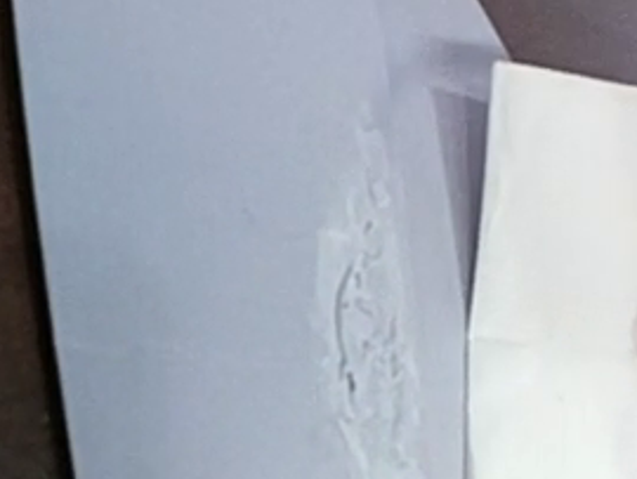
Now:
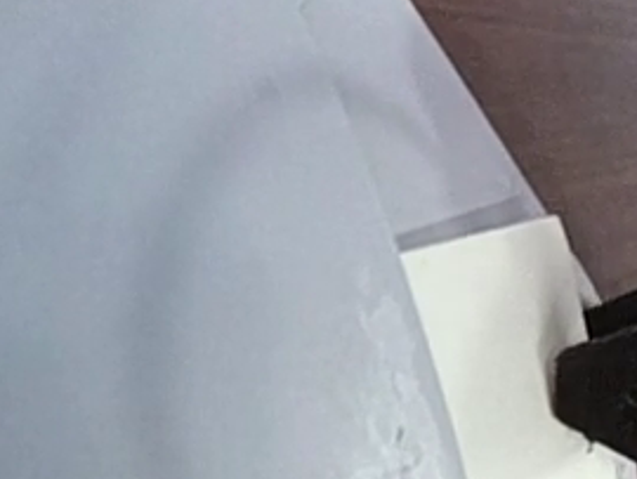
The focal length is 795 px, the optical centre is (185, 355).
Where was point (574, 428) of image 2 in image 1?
moved
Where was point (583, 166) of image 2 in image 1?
hidden
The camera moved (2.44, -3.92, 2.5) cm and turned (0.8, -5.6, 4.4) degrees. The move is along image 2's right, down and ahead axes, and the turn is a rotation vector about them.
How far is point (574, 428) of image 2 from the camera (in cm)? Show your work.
Same point in image 1: it moved, so can't triangulate
Depth by eye ≈ 15.4 cm
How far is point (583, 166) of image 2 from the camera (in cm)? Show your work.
Same point in image 1: hidden, so can't triangulate
Depth by eye ≈ 19.3 cm
